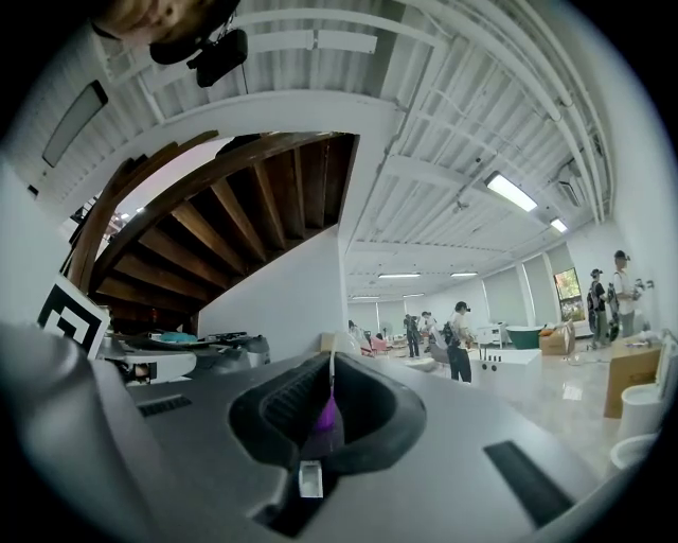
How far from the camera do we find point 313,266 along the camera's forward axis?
190.6cm

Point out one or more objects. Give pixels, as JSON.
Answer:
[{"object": "tub", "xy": [322, 410]}]

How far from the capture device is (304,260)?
1.903 meters

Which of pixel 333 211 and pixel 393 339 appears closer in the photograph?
pixel 333 211

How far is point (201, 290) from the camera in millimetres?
1416

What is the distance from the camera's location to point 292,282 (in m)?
1.810

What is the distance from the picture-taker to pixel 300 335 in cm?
168.0

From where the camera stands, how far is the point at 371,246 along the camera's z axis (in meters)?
2.799

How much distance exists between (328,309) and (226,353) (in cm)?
129.8

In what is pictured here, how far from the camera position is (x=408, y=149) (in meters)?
1.146

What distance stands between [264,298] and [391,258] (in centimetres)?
276.5

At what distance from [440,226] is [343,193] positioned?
1812 mm

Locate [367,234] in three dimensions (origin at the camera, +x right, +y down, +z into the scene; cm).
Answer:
(52.4, -66.6, 256.3)

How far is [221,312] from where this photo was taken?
5.219 feet

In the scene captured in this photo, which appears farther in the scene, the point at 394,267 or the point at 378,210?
the point at 394,267

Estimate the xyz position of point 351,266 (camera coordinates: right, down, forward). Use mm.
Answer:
(384, -206, 3836)

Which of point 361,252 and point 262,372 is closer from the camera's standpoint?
point 262,372

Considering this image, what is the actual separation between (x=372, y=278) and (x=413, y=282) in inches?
60.77
